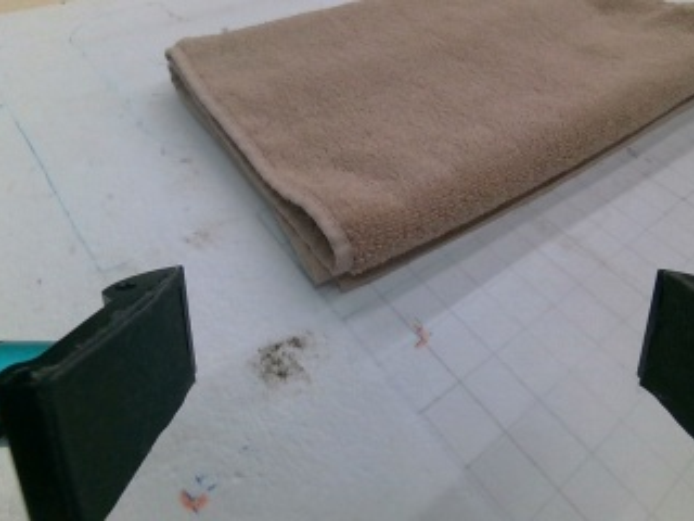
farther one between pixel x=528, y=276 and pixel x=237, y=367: Pixel x=528, y=276.
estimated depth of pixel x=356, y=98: 25.2 centimetres.
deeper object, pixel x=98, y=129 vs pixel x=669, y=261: Pixel x=98, y=129.
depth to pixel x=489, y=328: 19.1 centimetres.
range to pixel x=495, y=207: 21.6 centimetres.
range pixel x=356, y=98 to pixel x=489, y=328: 14.0 centimetres.
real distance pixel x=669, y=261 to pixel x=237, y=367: 20.5 centimetres.
